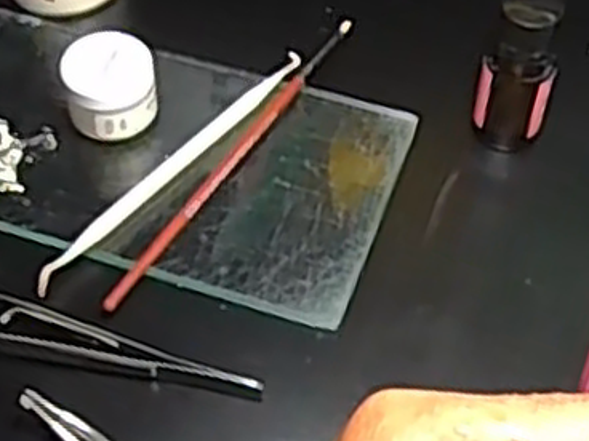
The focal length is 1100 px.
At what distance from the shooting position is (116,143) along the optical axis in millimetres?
403

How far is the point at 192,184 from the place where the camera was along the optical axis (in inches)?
15.45

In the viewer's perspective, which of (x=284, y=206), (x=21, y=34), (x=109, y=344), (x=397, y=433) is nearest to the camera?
(x=397, y=433)

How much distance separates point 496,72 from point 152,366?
0.525ft

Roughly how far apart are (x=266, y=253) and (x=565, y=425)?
0.195 meters

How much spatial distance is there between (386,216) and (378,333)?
0.049 meters

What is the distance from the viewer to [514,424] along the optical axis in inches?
7.65

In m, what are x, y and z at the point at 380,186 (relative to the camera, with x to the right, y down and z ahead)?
(0.031, -0.012, 0.396)

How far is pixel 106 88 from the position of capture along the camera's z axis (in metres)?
0.391

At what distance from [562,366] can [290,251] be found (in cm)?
9.7

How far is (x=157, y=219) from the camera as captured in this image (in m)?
0.384

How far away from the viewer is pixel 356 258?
0.378 metres

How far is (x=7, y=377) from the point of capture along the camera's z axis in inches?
13.34

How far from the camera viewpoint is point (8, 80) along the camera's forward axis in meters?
0.425

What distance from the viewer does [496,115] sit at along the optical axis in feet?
1.351

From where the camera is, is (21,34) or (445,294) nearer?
(445,294)

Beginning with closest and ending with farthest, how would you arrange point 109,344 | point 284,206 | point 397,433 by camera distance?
point 397,433 < point 109,344 < point 284,206

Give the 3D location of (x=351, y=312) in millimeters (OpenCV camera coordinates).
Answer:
(19, 31, 365)

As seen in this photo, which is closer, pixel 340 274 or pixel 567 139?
pixel 340 274

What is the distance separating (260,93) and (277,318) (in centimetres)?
10.0

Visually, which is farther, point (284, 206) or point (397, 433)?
point (284, 206)

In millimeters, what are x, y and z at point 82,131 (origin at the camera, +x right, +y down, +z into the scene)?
(-78, -33, 401)

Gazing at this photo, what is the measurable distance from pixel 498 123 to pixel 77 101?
0.155 m
